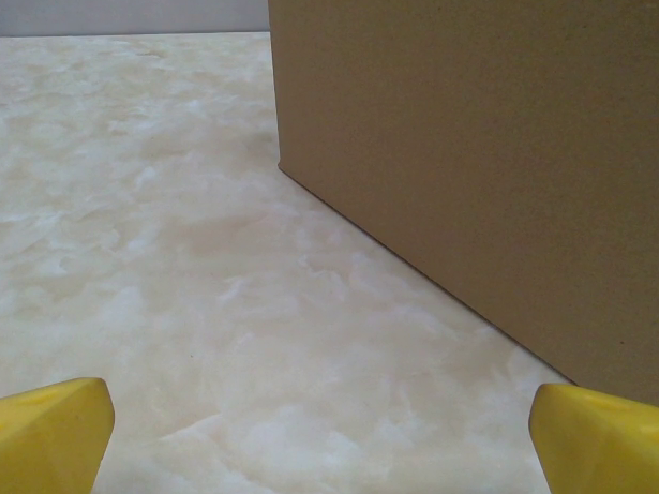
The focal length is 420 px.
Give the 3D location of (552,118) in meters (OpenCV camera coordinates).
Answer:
(0.064, -0.037, 0.121)

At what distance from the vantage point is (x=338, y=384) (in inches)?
6.59

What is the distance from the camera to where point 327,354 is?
17.6 centimetres

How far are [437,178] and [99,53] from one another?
34.5 cm

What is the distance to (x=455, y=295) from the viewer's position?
194 mm

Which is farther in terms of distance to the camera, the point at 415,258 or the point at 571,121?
the point at 415,258

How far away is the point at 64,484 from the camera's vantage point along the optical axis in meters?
0.077

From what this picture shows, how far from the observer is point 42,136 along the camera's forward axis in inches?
10.85

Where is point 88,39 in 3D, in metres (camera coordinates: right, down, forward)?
(-0.223, -0.192, 0.381)

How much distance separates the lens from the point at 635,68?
0.101 metres

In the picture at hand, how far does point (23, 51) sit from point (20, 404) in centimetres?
40.8

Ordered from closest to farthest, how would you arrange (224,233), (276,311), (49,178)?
(276,311) < (224,233) < (49,178)

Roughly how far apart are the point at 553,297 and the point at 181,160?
0.218 m

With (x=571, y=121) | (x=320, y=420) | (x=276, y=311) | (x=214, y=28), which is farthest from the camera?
(x=214, y=28)

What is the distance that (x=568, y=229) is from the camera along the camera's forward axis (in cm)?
13.6

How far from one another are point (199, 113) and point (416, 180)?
7.64 inches

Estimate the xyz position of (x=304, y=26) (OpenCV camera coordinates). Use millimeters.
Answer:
(-10, -93, 177)

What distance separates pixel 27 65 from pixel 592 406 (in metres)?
0.441

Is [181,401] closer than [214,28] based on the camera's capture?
Yes

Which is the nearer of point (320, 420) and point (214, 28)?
point (320, 420)

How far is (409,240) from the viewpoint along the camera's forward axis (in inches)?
7.82

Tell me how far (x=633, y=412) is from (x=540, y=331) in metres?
0.095

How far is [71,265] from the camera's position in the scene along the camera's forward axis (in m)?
0.203
